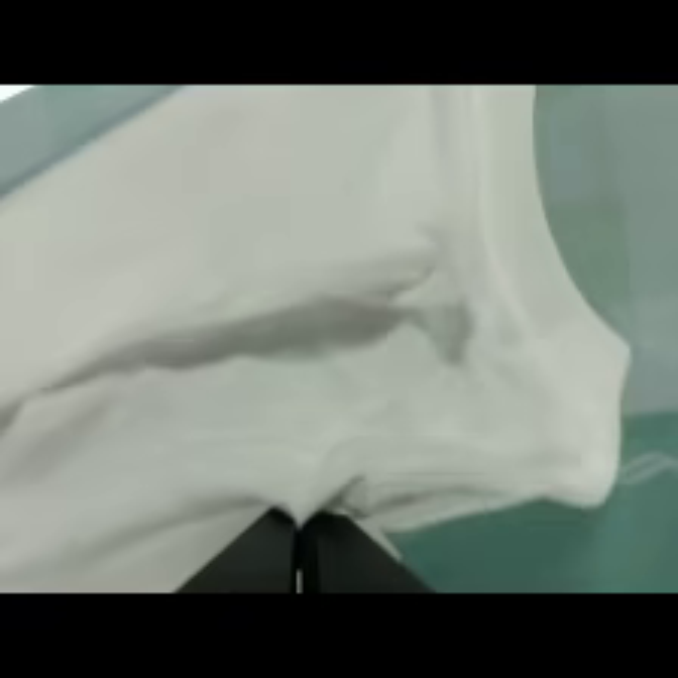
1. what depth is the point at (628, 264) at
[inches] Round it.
That's 10 inches.
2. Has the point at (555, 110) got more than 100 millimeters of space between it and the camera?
yes
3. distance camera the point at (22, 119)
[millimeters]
370 millimeters, roughly.
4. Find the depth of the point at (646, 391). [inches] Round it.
I'd estimate 10 inches.
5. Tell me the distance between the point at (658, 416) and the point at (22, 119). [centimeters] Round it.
That's roughly 34 centimeters.
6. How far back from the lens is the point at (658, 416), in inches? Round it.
Around 10 inches.
